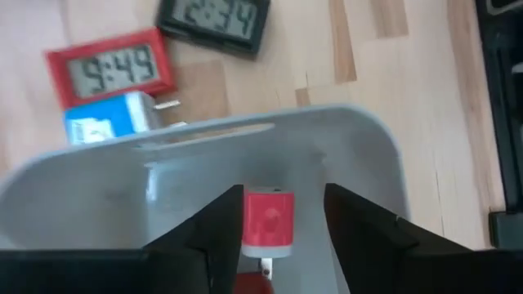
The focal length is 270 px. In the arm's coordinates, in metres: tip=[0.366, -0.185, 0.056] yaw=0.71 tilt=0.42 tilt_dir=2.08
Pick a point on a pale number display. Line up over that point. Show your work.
Pale number display: pixel (117, 69)
Going straight down, the gripper lands at: (276, 189)
Offset right in the picture ≈ -0.089 m
Offset up in the picture ≈ 0.068 m
Picture right, in the arm's axes = (cos(yaw), sin(yaw)) = (cos(0.71), sin(0.71)) = (0.758, 0.652)
Picture up, in the arm's axes = (-sin(yaw), cos(yaw)) = (-0.652, 0.758)
Move = offset right × picture right + offset up × picture up = -0.089 × (0.758, 0.652) + 0.068 × (-0.652, 0.758) = (-0.112, -0.006) m
New position = tip + move = (0.366, -0.185) + (-0.112, -0.006) = (0.254, -0.191) m
Distance to move = √((-0.112)² + (-0.006)²) = 0.112 m
Already lined up (within 0.02 m)? 0.112 ≥ 0.02, so no
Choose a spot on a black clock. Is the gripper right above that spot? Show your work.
Black clock: pixel (221, 24)
Going straight down, the gripper lands at: (276, 189)
Offset right in the picture ≈ -0.031 m
Offset up in the picture ≈ 0.098 m
Picture right, in the arm's axes = (cos(yaw), sin(yaw)) = (cos(0.71), sin(0.71)) = (0.758, 0.652)
Picture up, in the arm's axes = (-sin(yaw), cos(yaw)) = (-0.652, 0.758)
Move = offset right × picture right + offset up × picture up = -0.031 × (0.758, 0.652) + 0.098 × (-0.652, 0.758) = (-0.087, 0.054) m
New position = tip + move = (0.366, -0.185) + (-0.087, 0.054) = (0.279, -0.131) m
Distance to move = √((-0.087)² + 0.054²) = 0.102 m
Lined up (within 0.02 m)? 0.102 ≥ 0.02, so no
